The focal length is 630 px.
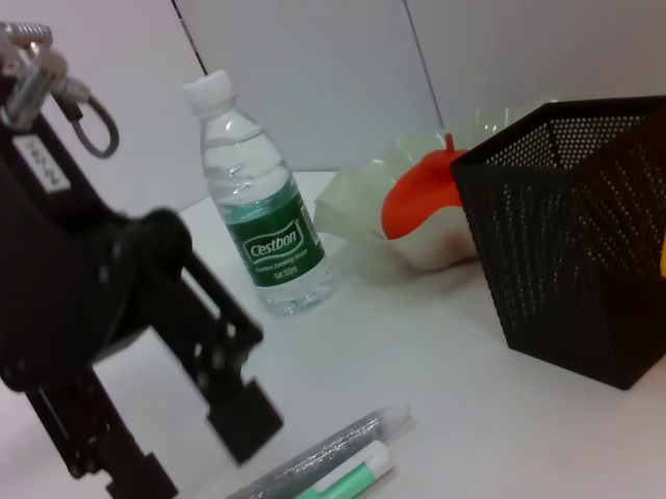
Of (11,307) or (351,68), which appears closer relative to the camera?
(11,307)

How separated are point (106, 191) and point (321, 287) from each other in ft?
1.571

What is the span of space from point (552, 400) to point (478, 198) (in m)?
0.101

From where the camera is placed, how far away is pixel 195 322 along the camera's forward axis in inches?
8.72

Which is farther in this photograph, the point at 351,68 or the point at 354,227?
the point at 351,68

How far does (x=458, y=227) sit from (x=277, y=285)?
140 millimetres

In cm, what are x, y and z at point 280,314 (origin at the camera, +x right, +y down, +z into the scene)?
(-4.5, 4.8, 47.6)

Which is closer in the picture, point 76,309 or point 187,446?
point 76,309

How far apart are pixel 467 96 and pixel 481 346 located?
0.295m

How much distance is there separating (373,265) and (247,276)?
0.450 ft

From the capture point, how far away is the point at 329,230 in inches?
18.16

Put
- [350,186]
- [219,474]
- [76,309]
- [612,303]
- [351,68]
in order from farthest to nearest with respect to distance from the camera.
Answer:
[351,68]
[350,186]
[219,474]
[612,303]
[76,309]

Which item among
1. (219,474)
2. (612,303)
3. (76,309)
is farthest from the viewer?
(219,474)

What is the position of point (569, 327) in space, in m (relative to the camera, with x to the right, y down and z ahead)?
(0.105, 0.036, 0.291)

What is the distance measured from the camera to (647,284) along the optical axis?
277 millimetres

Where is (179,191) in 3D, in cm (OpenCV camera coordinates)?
(-22.6, -8.3, 88.9)

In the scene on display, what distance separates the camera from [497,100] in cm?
55.0

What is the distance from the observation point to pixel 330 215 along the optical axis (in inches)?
18.89

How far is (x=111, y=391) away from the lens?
1.543ft

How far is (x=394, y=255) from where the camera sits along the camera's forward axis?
0.432m

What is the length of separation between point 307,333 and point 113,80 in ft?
1.789

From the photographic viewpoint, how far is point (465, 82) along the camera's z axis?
0.565m

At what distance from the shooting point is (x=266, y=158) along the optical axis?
17.16 inches
